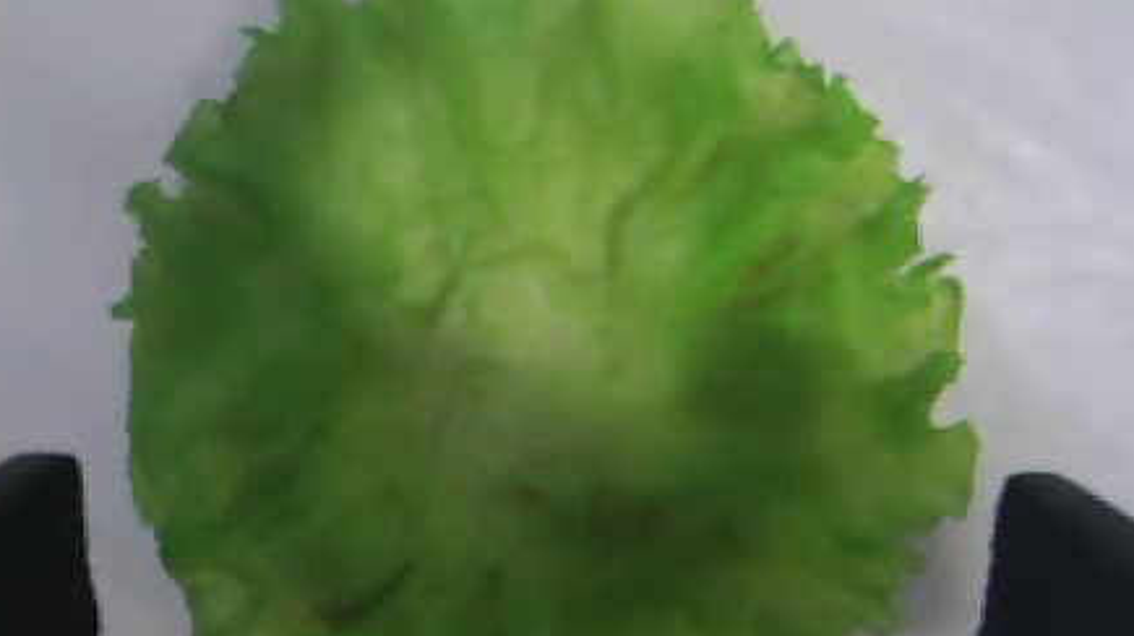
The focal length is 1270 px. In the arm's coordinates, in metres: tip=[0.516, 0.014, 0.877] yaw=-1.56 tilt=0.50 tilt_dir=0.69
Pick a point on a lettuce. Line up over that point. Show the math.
Lettuce: pixel (543, 340)
Spot straight below the gripper: (659, 467)
Gap right in the picture ≈ -0.016 m
Gap up in the picture ≈ 0.016 m
Picture right, in the arm's axes = (cos(yaw), sin(yaw)) = (cos(-1.56), sin(-1.56)) = (0.011, -1.000)
Picture up, in the arm's axes = (-sin(yaw), cos(yaw)) = (1.000, 0.011)
Move = gap right × picture right + gap up × picture up = -0.016 × (0.011, -1.000) + 0.016 × (1.000, 0.011) = (0.016, 0.016) m
New position = tip + move = (0.516, 0.014) + (0.016, 0.016) = (0.532, 0.030) m
Length of the move = √(0.016² + 0.016²) = 0.023 m
Already lined up (within 0.02 m)? 0.023 ≥ 0.02, so no
